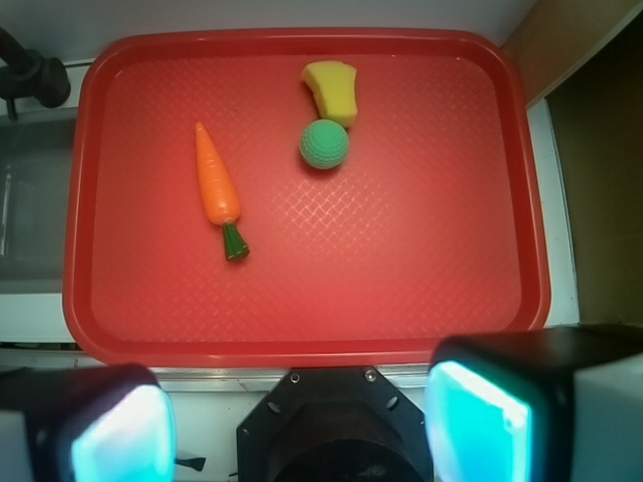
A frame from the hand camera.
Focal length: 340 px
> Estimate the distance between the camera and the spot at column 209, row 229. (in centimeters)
28.8 centimeters
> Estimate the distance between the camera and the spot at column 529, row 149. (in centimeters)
30.1 centimeters
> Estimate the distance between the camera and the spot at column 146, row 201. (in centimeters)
28.8 centimeters
